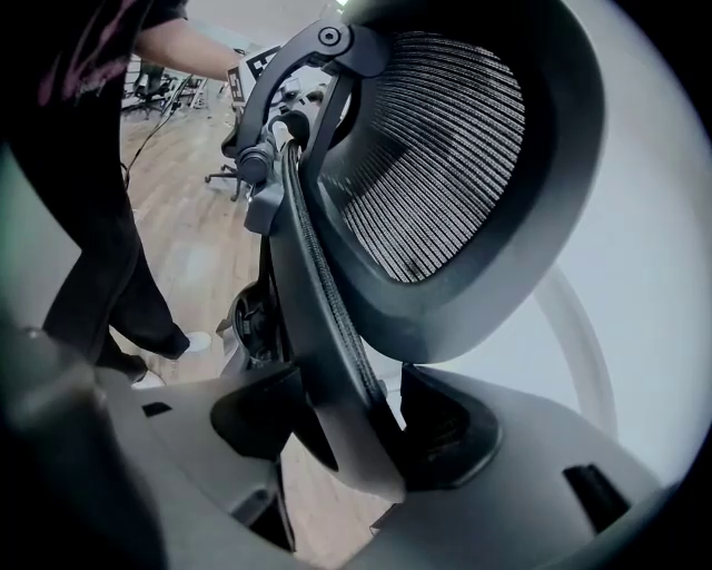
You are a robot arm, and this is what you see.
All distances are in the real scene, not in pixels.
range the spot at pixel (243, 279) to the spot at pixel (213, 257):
276 mm
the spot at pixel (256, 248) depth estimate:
1285 mm
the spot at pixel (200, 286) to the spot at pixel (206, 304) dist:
127 mm
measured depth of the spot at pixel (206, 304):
807 mm
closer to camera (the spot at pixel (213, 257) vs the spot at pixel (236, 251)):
the spot at pixel (213, 257)
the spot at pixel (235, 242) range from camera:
1167 mm
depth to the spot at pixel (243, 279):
1071 mm
